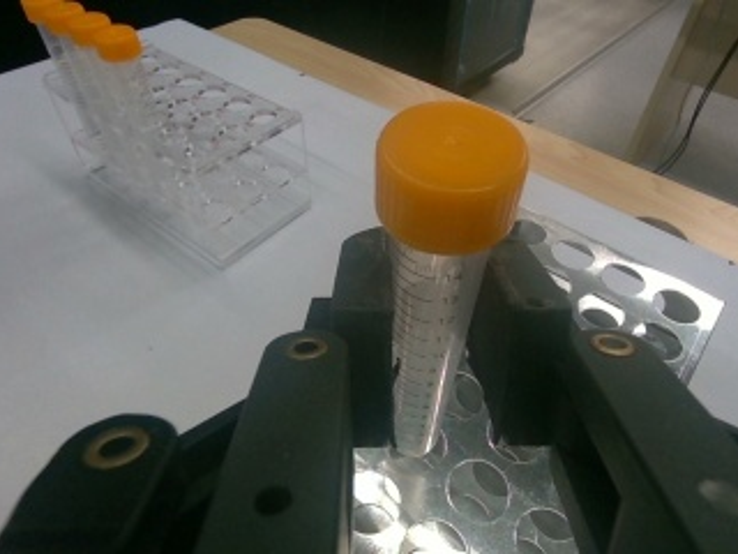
Checking: how far is the surface at (443, 356) from the surface at (639, 238)?
[A] 300 mm
[B] 174 mm
[A]
What depth does the camera see the tube @ (434, 312) at?
[A] 133 mm
[B] 85 mm
[B]
How far away from the viewer does the surface at (21, 135) sit?
[A] 247 mm
[B] 412 mm
[C] 1145 mm
[D] 687 mm
[B]
